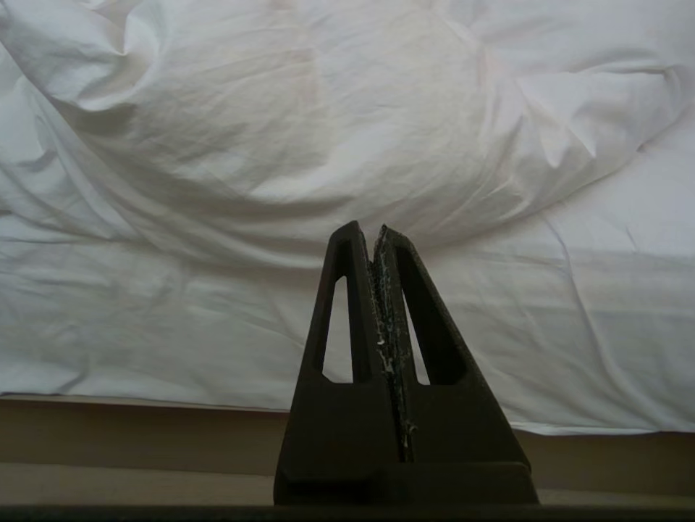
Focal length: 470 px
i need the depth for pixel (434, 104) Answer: 35 cm
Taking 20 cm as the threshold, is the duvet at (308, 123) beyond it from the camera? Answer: Yes
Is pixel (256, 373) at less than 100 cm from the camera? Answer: Yes
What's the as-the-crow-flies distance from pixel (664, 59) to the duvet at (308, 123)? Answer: 37 cm
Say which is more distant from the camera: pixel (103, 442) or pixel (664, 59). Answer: Pixel (103, 442)
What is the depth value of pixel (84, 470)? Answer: 80 cm
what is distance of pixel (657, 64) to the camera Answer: 45 cm
